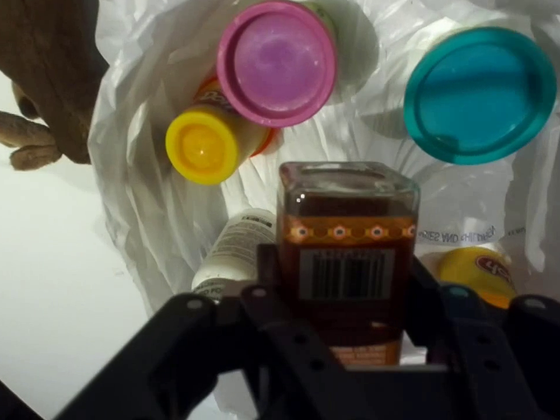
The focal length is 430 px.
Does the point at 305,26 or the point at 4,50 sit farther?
the point at 4,50

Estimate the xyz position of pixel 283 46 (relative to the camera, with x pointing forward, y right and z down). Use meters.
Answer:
(0.174, 0.001, -0.066)

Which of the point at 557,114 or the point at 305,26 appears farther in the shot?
the point at 557,114

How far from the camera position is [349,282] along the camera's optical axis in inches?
5.52

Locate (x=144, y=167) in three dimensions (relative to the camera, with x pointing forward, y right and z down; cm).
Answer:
(21.2, -6.8, -2.1)

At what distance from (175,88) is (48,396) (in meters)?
0.481

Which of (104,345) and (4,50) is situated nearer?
(4,50)

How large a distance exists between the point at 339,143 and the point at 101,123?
0.408 feet

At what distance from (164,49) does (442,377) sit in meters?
0.156

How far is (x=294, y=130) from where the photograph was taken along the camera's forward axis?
0.790 feet

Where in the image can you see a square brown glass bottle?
(347, 233)

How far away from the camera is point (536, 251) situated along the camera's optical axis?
0.239 meters

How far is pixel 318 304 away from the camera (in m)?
0.142

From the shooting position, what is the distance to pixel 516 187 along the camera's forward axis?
0.228 meters

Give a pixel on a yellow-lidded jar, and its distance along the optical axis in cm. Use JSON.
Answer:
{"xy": [202, 146], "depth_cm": 20.5}

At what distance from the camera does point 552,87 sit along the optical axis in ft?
0.525

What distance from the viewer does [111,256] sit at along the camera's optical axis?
34.8cm

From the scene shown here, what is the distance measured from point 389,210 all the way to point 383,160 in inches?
4.20

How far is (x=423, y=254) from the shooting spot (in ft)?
0.853
